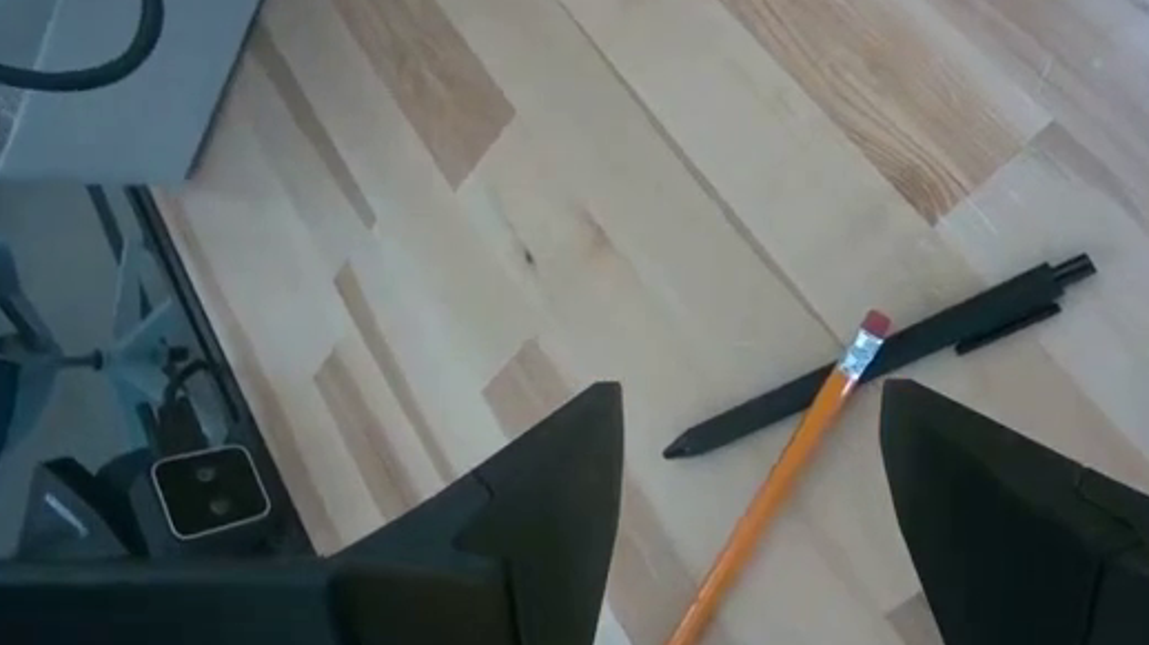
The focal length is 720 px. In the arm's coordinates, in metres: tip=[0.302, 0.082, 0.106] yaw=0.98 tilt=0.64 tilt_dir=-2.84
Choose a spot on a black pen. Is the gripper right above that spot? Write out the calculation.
Black pen: pixel (881, 357)
Spot straight below the gripper: (916, 355)
Gap right in the picture ≈ -0.010 m
Gap up in the picture ≈ -0.001 m
Picture right, in the arm's axes = (cos(yaw), sin(yaw)) = (cos(0.98), sin(0.98)) = (0.557, 0.830)
Picture up, in the arm's axes = (-sin(yaw), cos(yaw)) = (-0.830, 0.557)
Move = gap right · picture right + gap up · picture up = -0.010 · (0.557, 0.830) + (-0.001) · (-0.830, 0.557) = (-0.005, -0.009) m
Target = tip + move = (0.302, 0.082) + (-0.005, -0.009) = (0.297, 0.073) m
Length of the move = √((-0.005)² + (-0.009)²) = 0.010 m
Lined up (within 0.02 m)? 0.010 < 0.02, so yes
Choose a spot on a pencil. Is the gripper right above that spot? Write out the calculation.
Pencil: pixel (781, 466)
Spot straight below the gripper: (916, 355)
Gap right in the picture ≈ -0.040 m
Gap up in the picture ≈ -0.035 m
Picture right, in the arm's axes = (cos(yaw), sin(yaw)) = (cos(0.98), sin(0.98)) = (0.557, 0.830)
Picture up, in the arm's axes = (-sin(yaw), cos(yaw)) = (-0.830, 0.557)
Move = gap right · picture right + gap up · picture up = -0.040 · (0.557, 0.830) + (-0.035) · (-0.830, 0.557) = (0.007, -0.053) m
Target = tip + move = (0.302, 0.082) + (0.007, -0.053) = (0.309, 0.029) m
Length of the move = √(0.007² + (-0.053)²) = 0.053 m
Lined up (within 0.02 m)? 0.053 ≥ 0.02, so no
